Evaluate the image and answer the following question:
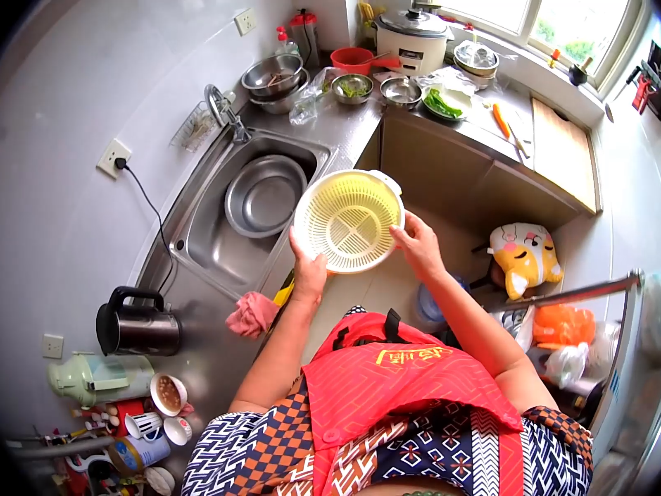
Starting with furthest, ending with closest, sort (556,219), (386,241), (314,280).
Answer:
(556,219), (386,241), (314,280)

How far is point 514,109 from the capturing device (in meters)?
0.761

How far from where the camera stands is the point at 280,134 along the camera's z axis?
842 millimetres

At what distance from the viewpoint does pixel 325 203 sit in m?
0.557

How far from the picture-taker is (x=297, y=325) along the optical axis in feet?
1.314

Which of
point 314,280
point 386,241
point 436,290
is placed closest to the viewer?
point 436,290

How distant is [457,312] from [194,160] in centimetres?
89.1

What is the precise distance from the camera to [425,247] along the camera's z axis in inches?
15.56

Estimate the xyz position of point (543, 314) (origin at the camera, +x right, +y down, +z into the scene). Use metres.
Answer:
(0.579, 0.183, 0.497)

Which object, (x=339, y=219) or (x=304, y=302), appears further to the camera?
(x=339, y=219)

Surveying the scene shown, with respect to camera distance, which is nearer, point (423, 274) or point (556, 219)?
point (423, 274)

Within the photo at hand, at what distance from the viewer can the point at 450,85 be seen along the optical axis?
28.97 inches

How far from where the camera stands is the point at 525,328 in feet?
1.674

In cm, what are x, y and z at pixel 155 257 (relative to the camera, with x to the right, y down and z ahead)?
(-62.6, 3.4, 75.5)

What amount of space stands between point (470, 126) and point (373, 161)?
20.95 inches

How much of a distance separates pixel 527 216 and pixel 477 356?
3.594 feet

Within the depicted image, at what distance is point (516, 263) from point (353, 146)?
0.780m

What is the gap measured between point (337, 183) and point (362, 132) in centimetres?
36.8

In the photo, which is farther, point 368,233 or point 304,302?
point 368,233

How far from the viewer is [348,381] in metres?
0.253

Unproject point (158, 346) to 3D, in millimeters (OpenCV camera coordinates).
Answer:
(-525, 299, 601)

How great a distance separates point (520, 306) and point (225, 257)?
1.127 meters

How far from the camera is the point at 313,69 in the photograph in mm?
877
